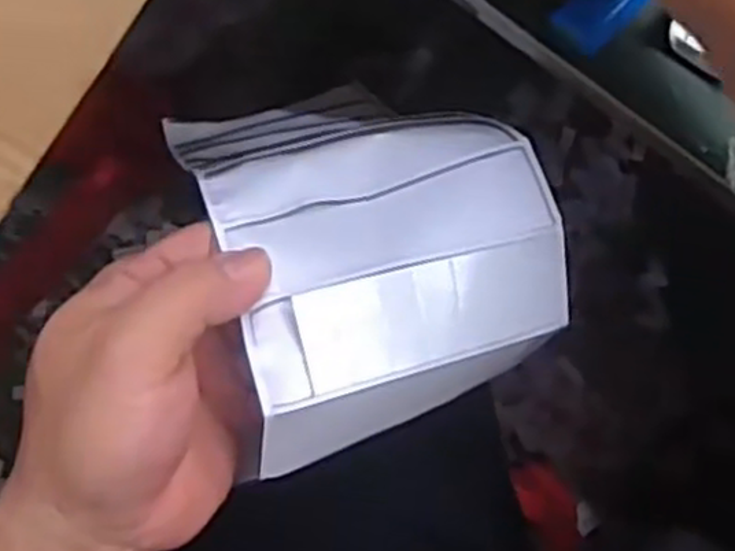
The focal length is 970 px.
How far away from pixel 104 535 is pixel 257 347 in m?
0.083

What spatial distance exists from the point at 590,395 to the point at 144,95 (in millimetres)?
595

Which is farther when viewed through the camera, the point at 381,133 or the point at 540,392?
the point at 540,392

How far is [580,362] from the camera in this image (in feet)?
3.593

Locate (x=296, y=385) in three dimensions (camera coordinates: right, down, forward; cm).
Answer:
(-2.4, 3.8, 33.0)

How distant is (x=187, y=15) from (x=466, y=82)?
31.0 cm

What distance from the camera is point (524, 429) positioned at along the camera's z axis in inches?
42.90

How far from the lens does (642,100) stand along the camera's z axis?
1.229 ft

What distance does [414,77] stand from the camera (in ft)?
3.501

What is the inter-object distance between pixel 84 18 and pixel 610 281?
84.2cm

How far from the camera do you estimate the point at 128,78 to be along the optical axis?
1.019 m

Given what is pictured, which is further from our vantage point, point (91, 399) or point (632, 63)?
point (632, 63)

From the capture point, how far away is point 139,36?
100.9cm

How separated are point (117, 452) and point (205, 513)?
6.0 centimetres

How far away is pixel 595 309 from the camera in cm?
109.0

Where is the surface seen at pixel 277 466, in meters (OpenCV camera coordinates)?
(-0.032, 0.069, 0.350)

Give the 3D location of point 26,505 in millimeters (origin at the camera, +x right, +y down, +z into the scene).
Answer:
(-115, 78, 328)

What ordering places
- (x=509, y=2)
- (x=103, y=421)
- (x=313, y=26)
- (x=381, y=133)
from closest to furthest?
(x=103, y=421) < (x=509, y=2) < (x=381, y=133) < (x=313, y=26)

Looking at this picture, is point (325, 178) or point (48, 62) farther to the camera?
point (325, 178)

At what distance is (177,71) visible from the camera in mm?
1045

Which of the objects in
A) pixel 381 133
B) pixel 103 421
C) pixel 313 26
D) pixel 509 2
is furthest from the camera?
pixel 313 26

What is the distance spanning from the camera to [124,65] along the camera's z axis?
1.013m

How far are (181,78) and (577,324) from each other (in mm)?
519
